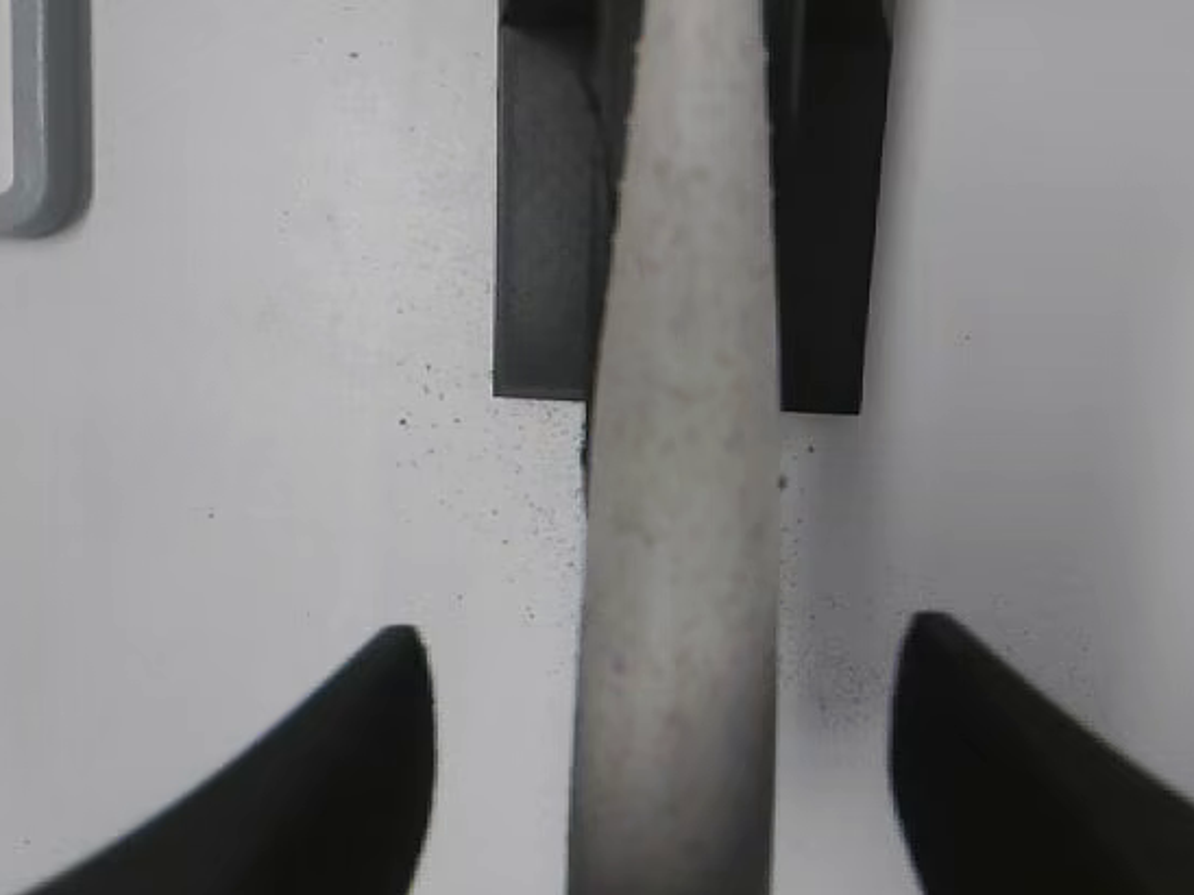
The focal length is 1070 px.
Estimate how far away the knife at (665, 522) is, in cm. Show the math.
Real size ≈ 1.6 cm
Edges: (588, 519), (775, 527)
Apparent size = sqrt((775 - 588)^2 + (527 - 519)^2) = 187 px
Distance = focal length * real size / apparent size = 1070 * 1.6 / 187 = 9.2 cm
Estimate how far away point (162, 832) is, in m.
0.079
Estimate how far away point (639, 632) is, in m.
0.089
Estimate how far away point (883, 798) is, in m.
0.248
